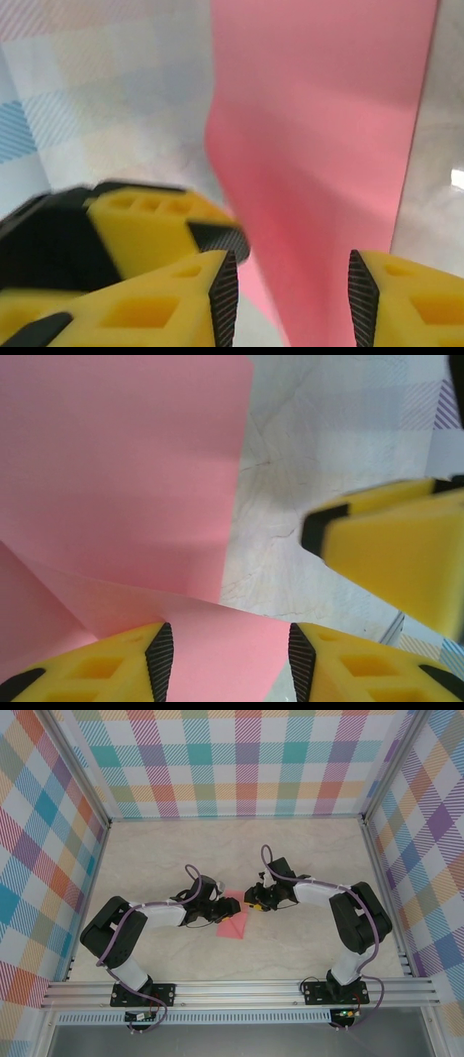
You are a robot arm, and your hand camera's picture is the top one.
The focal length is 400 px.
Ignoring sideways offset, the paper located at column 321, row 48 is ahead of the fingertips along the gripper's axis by 2.2 inches.
